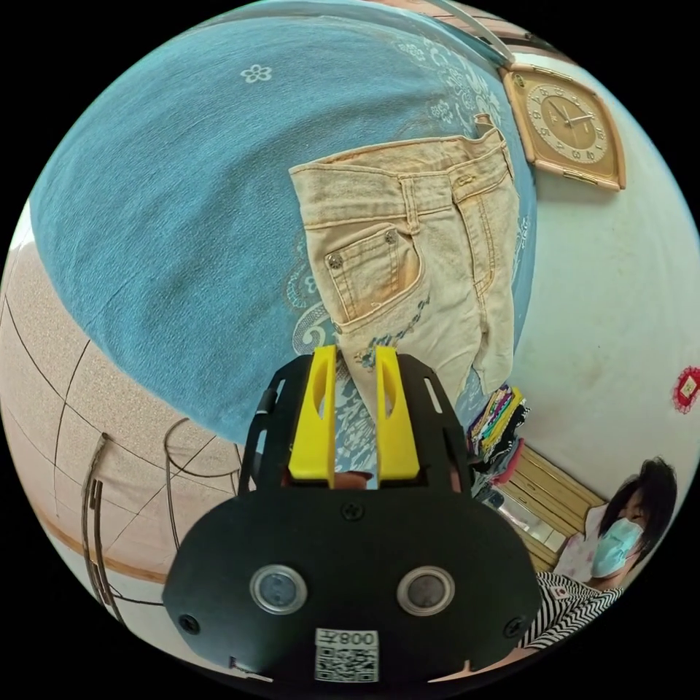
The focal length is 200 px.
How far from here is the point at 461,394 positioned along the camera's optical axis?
62.7 centimetres

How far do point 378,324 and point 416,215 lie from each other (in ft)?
0.436

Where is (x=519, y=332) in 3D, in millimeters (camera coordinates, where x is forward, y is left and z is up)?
(889, -900, 129)

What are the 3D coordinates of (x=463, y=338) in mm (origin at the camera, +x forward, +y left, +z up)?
(377, -222, 35)

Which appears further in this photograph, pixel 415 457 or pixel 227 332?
pixel 227 332

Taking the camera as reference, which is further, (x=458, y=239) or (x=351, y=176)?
(x=458, y=239)

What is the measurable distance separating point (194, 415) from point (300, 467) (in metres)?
0.159

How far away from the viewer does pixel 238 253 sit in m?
0.123

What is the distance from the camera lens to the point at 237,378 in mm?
166

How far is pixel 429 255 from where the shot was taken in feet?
0.742

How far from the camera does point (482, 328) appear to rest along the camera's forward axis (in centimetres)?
42.0

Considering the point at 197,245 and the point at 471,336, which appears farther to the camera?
the point at 471,336

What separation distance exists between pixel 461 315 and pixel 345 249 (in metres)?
0.273

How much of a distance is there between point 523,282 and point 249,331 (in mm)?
941

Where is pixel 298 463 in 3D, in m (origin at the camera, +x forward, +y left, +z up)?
(0.064, 0.019, -0.037)

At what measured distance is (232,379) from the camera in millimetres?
163

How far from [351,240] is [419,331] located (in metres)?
0.167

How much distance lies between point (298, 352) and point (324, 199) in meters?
0.140

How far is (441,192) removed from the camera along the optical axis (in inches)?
7.56

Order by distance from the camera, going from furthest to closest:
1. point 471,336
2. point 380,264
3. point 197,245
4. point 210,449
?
point 210,449
point 471,336
point 380,264
point 197,245

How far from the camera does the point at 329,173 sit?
0.421ft

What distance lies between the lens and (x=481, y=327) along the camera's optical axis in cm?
41.6

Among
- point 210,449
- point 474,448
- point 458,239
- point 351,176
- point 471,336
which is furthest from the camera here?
point 474,448
